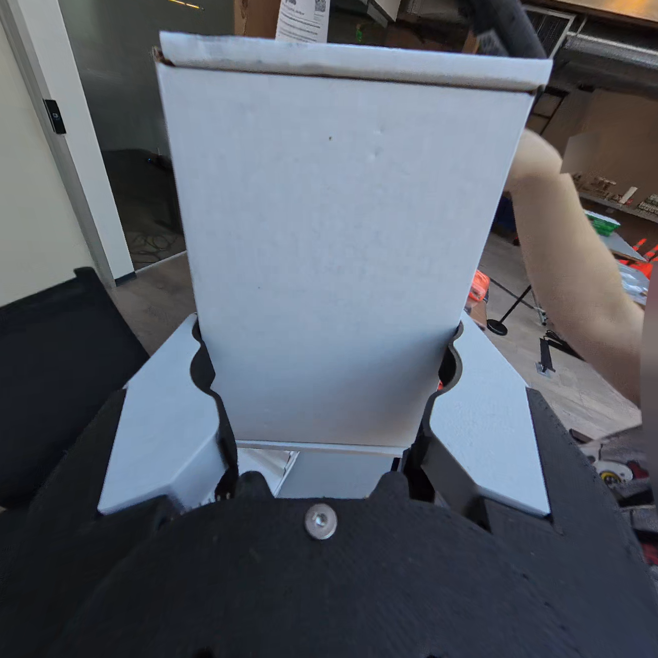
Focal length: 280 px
(1) Between the spot at pixel column 26, row 6 and the spot at pixel column 596, row 413, which is further from where the shot was taken?
[A] the spot at pixel column 596, row 413
[B] the spot at pixel column 26, row 6
Solution: [A] the spot at pixel column 596, row 413
(2) camera distance: the spot at pixel column 95, row 432 less than the spot at pixel column 178, row 329?
[A] No
[B] Yes
Solution: [B] Yes
(3) Depth reading at the spot at pixel column 624, row 326?
[A] 39.6 cm
[B] 74.5 cm
Solution: [A] 39.6 cm
(4) Who's farther from the camera here, the spot at pixel column 130, row 355 or the spot at pixel column 3, row 137?
[A] the spot at pixel column 3, row 137
[B] the spot at pixel column 130, row 355
Solution: [A] the spot at pixel column 3, row 137
(5) distance from the spot at pixel column 130, row 355 to the spot at pixel column 596, row 413?
[A] 342.1 cm
[B] 97.6 cm
[C] 182.7 cm
Solution: [A] 342.1 cm
